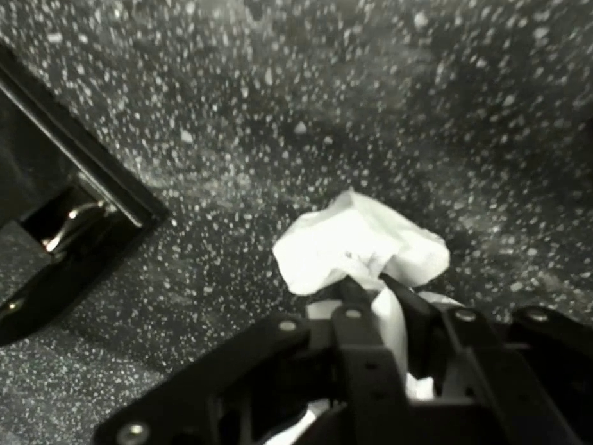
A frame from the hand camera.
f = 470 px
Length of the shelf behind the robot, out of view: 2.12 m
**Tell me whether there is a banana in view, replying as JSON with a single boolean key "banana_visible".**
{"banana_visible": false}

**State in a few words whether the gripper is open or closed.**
Closed on a white item.

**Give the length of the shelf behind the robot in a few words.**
2.12 m

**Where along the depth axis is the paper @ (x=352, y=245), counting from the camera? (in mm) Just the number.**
156

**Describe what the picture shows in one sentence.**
A black gripper holds a crumpled piece of white paper or tissue above a dark, speckled surface, with a black object with a shiny metallic part at the left.

